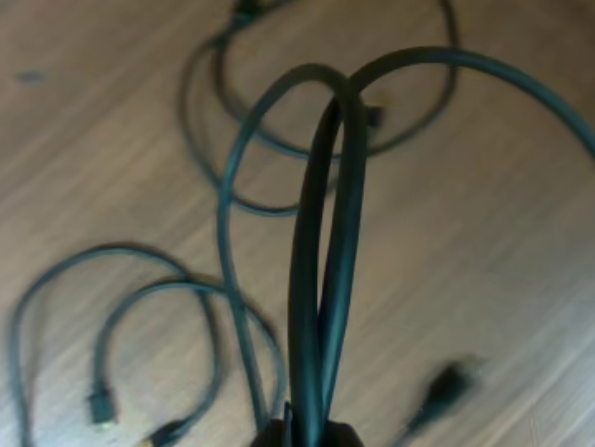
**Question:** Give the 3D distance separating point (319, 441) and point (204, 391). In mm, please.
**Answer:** The distance is about 328mm.

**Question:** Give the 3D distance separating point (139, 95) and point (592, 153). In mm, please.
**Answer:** The distance is about 351mm.

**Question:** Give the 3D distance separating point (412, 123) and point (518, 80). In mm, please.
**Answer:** The distance is about 88mm.

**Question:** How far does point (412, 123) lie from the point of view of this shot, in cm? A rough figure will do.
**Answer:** Point (412, 123) sits about 41cm away.

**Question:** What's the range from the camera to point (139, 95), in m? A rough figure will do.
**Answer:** That's 0.43m.

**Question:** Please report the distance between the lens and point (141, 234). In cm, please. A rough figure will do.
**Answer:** 41cm from the camera.

